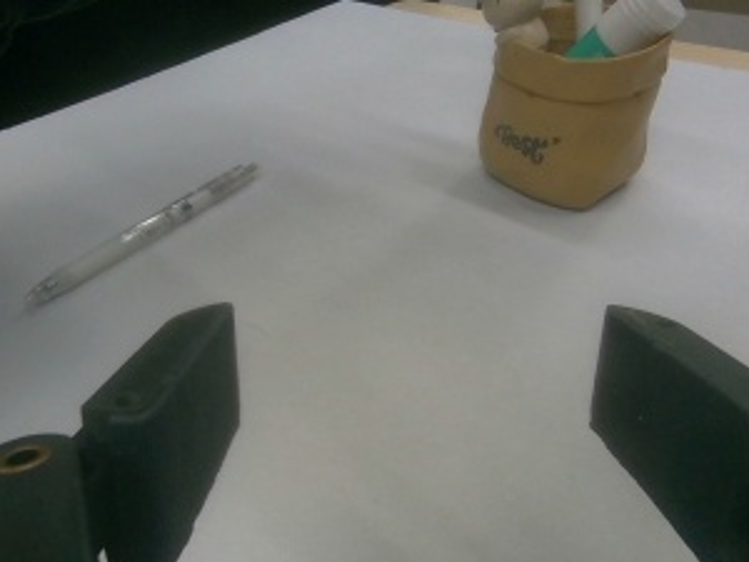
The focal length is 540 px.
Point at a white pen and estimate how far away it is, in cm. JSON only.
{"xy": [193, 206], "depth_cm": 31.0}
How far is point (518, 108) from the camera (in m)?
0.26
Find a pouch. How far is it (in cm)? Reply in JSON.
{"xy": [567, 106], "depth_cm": 24.2}
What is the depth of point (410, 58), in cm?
45.9
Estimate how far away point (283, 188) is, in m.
0.33
